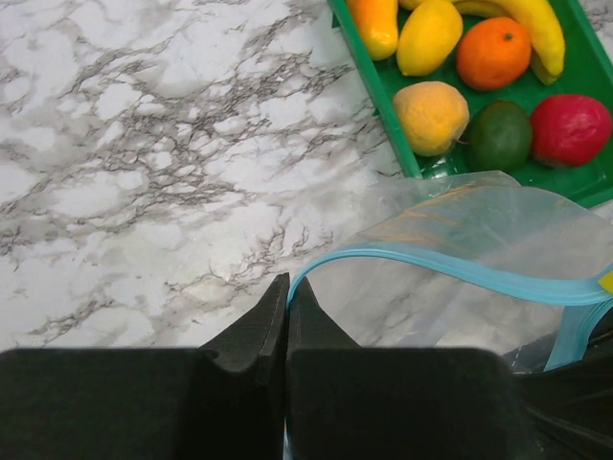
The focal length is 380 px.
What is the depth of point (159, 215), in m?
0.438
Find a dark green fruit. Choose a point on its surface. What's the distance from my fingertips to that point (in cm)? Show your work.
Where the fingertips would meet: pixel (292, 282), depth ≈ 14.9 cm
Dark green fruit: pixel (501, 128), depth ≈ 37.9 cm
Forward = object depth - fingertip depth = 37.9 - 14.9 = 23.0 cm
Right of the fingertips ≈ 20.2 cm
Down from the fingertips ≈ -12.7 cm
Distance = sqrt(forward^2 + right^2 + down^2) = sqrt(23.0^2 + 20.2^2 + (-12.7)^2) = 33.1 cm
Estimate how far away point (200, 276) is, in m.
0.429
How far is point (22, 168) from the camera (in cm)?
44.7
